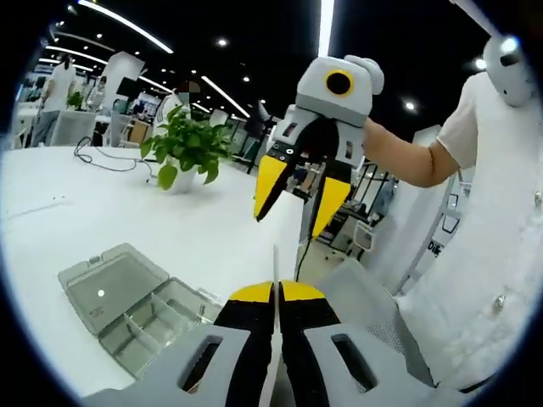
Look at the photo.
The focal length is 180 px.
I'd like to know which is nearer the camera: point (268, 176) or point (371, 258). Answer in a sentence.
The closer one is point (268, 176).

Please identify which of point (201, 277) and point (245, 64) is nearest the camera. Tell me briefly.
Point (201, 277), I think.

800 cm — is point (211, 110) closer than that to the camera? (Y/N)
Y

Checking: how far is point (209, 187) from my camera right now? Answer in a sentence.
The camera is 86.2 cm from point (209, 187).

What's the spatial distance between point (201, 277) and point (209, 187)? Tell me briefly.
63.2 cm

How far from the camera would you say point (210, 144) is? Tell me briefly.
58.5 cm from the camera.

